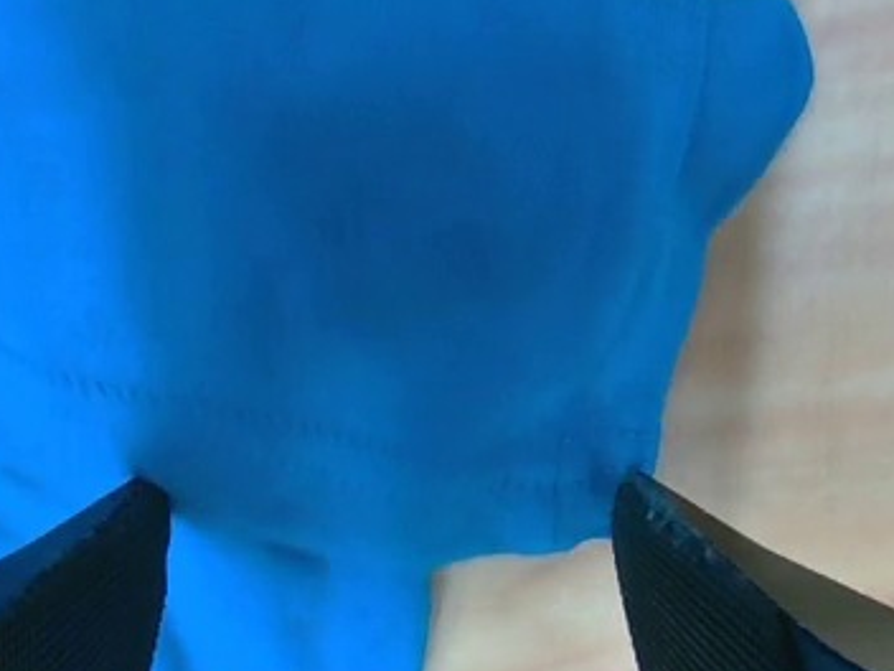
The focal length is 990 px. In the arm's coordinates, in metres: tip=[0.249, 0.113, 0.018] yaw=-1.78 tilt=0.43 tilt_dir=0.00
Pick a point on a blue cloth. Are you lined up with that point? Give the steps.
Blue cloth: at (46, 163)
Where the gripper would land: (393, 511)
Gap right in the image ≈ -0.043 m
Gap up in the image ≈ 0.054 m
Image right, in the arm's axes = (cos(yaw), sin(yaw)) = (cos(-1.78), sin(-1.78)) = (-0.208, -0.978)
Image up, in the arm's axes = (-sin(yaw), cos(yaw)) = (0.978, -0.208)
Move = gap right × image right + gap up × image up = -0.043 × (-0.208, -0.978) + 0.054 × (0.978, -0.208) = (0.062, 0.031) m
Goal = tip + move = (0.249, 0.113) + (0.062, 0.031) = (0.311, 0.144) m
Length of the move = √(0.062² + 0.031²) = 0.069 m
Lined up (within 0.02 m)? 0.069 ≥ 0.02, so no
